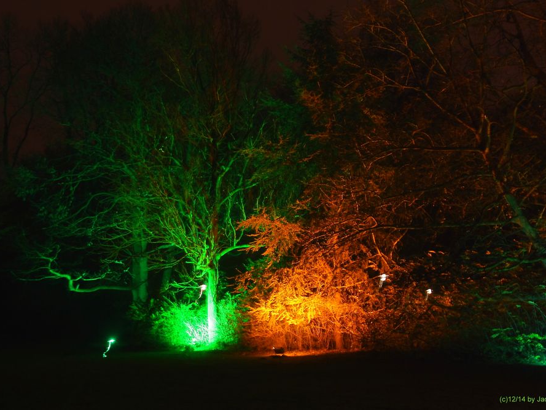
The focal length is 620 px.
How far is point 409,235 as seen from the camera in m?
16.5

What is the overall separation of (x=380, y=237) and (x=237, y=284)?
678cm

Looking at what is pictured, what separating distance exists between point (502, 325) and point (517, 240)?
8.75 ft

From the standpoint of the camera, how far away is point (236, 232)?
22.7m

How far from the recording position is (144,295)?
84.5 ft

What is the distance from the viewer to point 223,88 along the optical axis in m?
20.0

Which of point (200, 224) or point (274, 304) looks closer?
point (274, 304)

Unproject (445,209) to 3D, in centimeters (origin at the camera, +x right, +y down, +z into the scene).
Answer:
(419, 12, 1491)

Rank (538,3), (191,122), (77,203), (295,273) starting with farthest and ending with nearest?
1. (77,203)
2. (191,122)
3. (295,273)
4. (538,3)

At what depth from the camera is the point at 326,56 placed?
54.5ft

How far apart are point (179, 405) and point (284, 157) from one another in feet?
34.9

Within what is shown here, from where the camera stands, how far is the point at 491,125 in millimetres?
13552

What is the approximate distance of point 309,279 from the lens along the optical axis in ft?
53.4

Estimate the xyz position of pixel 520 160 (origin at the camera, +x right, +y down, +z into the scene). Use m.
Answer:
(5.36, -0.97, 13.29)

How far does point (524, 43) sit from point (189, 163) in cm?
1081

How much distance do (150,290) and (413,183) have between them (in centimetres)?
1709

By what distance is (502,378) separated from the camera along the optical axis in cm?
967

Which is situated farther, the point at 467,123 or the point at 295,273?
the point at 295,273

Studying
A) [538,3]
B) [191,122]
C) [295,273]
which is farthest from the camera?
[191,122]

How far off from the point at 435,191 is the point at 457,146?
1.61m

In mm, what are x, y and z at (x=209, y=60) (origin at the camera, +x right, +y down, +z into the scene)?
(-2084, -4710, 20117)

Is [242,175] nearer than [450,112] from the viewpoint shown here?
No

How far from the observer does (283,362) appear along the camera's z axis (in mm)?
13553
